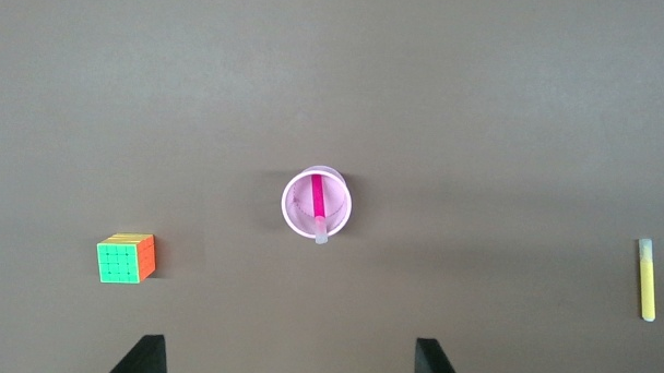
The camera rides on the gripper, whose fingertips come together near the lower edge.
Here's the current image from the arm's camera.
fingertip approach offset of the pink marker at (318,188):
44 centimeters
wrist cam up-down from the gripper axis to the pink marker at (318,188):
5 centimeters up
the pink marker at (318,188) lateral side vs the fingertips:
Right
